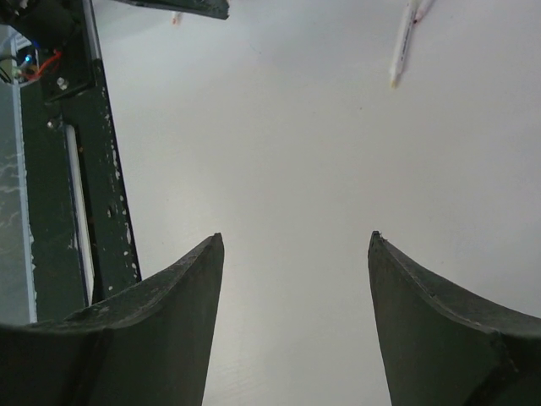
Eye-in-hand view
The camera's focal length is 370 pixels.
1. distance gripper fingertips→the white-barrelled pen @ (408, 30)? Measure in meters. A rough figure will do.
Approx. 0.35 metres.
